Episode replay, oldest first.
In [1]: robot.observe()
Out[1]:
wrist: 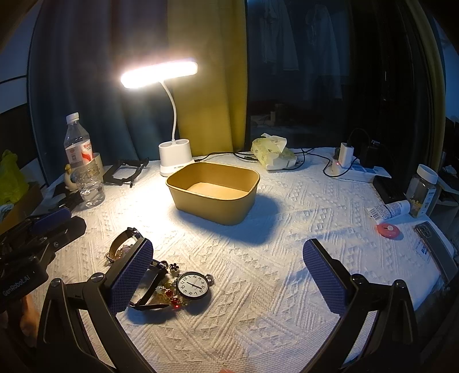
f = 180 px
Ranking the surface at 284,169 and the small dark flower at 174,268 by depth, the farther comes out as the surface at 284,169.
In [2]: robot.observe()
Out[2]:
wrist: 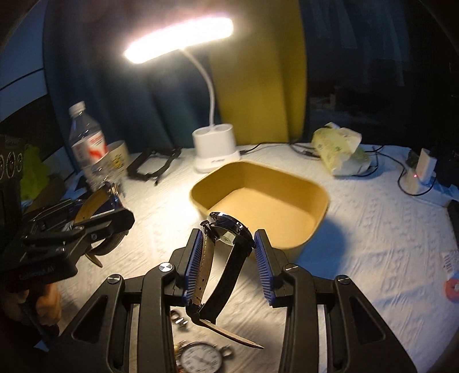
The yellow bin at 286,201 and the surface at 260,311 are 15.8 cm apart.
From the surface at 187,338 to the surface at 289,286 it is 13.7 cm.
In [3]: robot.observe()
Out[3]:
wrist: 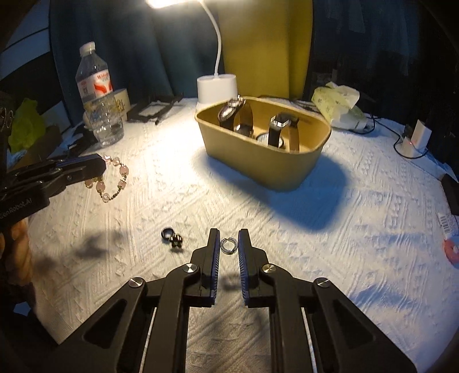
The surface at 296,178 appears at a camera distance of 17.2 cm.
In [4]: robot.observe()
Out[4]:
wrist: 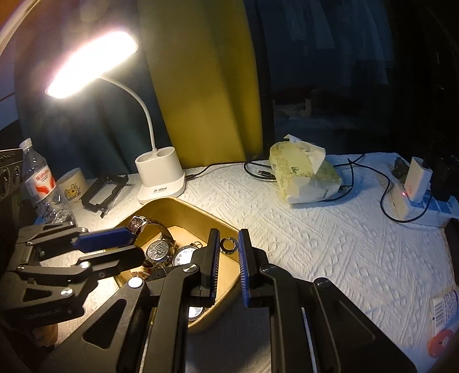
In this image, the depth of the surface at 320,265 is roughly 16.4 cm.
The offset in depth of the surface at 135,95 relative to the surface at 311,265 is 7.0 cm.
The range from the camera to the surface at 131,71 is 28.5 cm.
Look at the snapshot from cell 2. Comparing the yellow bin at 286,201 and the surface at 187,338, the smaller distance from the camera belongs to the surface at 187,338.
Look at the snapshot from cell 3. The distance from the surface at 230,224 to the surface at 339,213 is 11.5 cm.
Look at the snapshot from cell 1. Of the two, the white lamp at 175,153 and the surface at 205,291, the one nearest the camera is the surface at 205,291.
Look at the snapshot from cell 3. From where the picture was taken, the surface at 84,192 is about 20.3 cm away.
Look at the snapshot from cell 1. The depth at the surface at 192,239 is 26.4 cm.
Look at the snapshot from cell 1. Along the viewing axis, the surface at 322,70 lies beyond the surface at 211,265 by 26.5 cm.
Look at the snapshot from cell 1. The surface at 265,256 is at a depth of 23.0 cm.
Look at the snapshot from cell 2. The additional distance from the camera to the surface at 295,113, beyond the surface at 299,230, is 16.7 cm.
